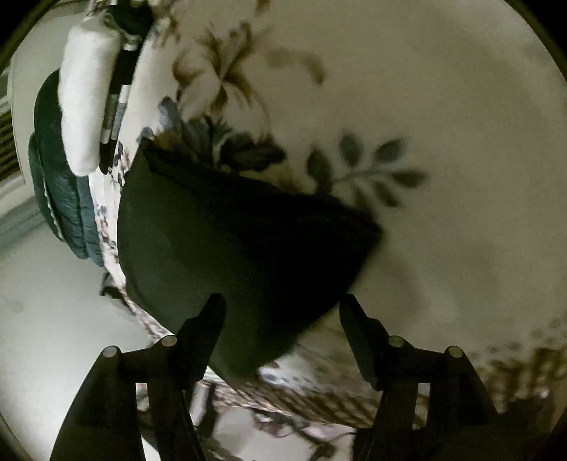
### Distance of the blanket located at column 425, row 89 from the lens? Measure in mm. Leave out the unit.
63

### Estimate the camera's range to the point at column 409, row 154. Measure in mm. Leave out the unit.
81

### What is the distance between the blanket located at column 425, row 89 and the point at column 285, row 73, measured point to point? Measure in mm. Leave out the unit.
72

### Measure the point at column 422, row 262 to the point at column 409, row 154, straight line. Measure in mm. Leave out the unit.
56

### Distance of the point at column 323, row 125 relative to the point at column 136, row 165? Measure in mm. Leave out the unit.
178

